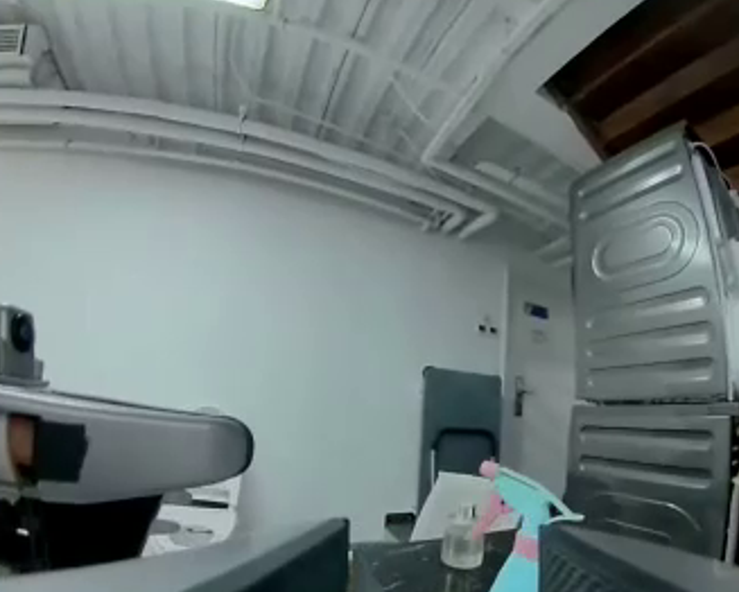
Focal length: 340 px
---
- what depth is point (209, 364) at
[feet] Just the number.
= 6
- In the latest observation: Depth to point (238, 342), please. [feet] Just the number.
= 7
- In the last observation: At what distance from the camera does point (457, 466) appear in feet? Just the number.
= 6
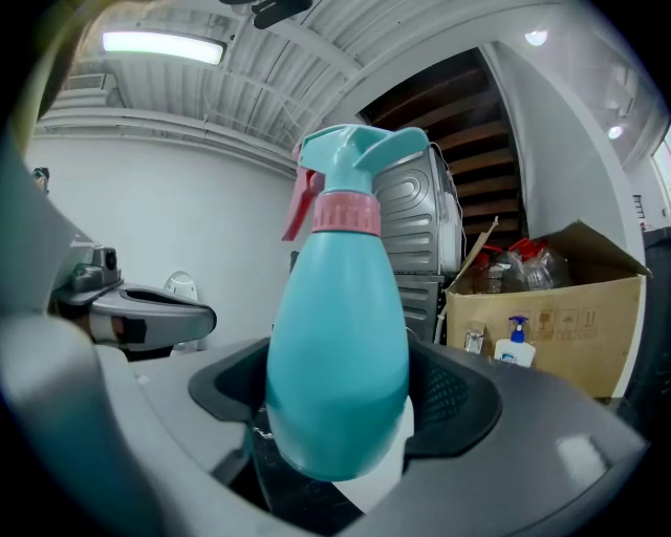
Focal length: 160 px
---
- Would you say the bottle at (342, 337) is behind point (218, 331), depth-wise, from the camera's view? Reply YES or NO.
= NO.
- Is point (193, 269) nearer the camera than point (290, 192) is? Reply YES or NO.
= YES.
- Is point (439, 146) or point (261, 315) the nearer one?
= point (439, 146)
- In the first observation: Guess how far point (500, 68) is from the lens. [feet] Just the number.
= 5
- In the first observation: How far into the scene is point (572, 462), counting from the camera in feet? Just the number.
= 3
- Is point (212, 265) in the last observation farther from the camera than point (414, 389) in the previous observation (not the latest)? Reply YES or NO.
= NO.
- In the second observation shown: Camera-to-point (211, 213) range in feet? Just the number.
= 5
